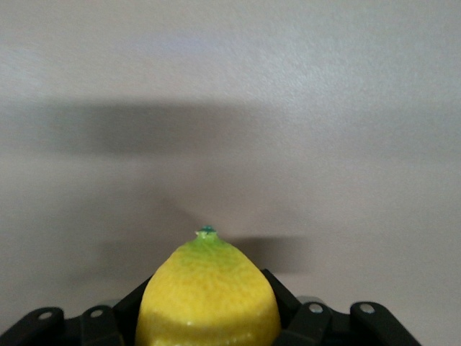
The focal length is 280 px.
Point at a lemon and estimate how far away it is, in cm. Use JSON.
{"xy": [207, 297], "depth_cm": 9.5}
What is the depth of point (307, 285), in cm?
18.8
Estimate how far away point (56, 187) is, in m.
0.169
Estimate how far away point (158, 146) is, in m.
0.163
